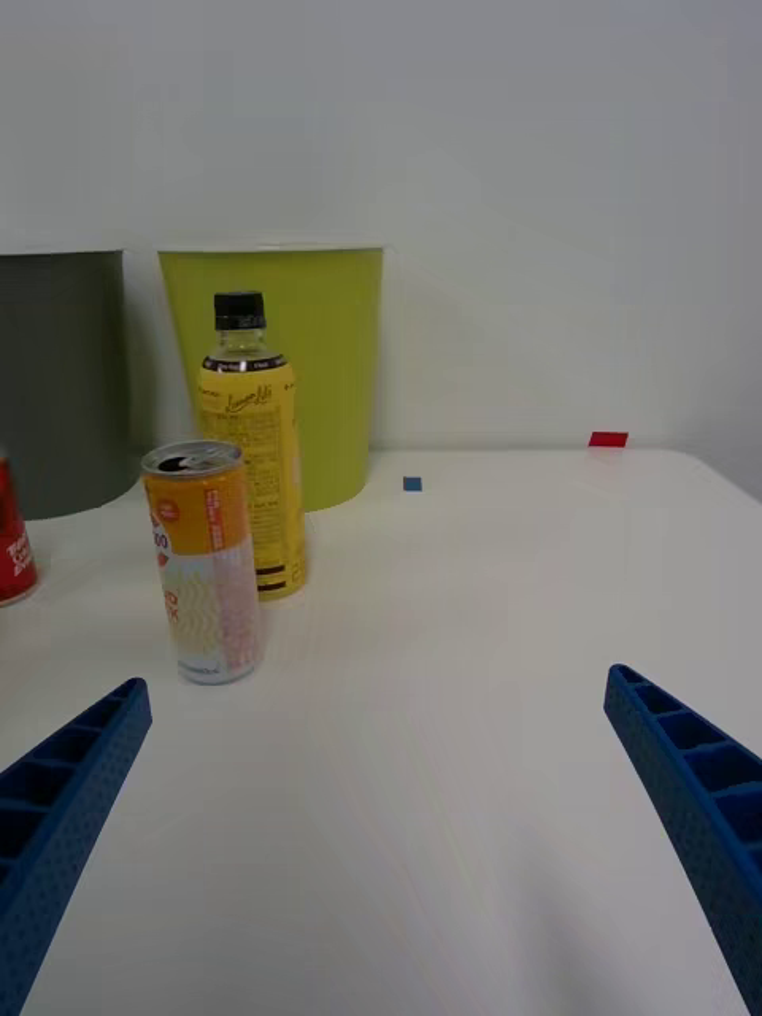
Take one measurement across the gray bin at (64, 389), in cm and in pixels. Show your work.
Actual span: about 22.2 cm
Opposite edges: (53, 255), (73, 511)
Apparent span = sqrt((73 - 53)^2 + (511 - 255)^2) = 257 px
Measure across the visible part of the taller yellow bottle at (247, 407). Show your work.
Actual span: about 20.5 cm
Opposite edges: (240, 292), (260, 599)
Apparent span = sqrt((260 - 240)^2 + (599 - 292)^2) = 308 px
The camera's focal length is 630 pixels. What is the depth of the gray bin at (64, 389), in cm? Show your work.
Distance from the camera = focal length * actual span / apparent span = 630 * 22.2 / 257 = 54.4 cm
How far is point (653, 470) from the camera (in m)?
0.678
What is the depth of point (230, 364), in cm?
37.8
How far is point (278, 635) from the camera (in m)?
0.406
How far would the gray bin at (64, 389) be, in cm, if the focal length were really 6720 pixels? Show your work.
Distance from the camera = focal length * actual span / apparent span = 6720 * 22.2 / 257 = 580.5 cm
